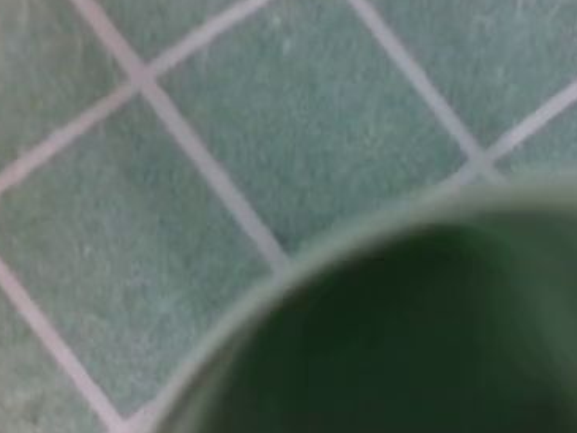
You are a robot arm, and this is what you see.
The range from the camera to the spot at pixel (94, 155) is 18.6cm.
Measured from the camera, the spot at pixel (144, 351) is 17.8cm away.
The range from the camera to the spot at pixel (48, 180) is 18.6cm.
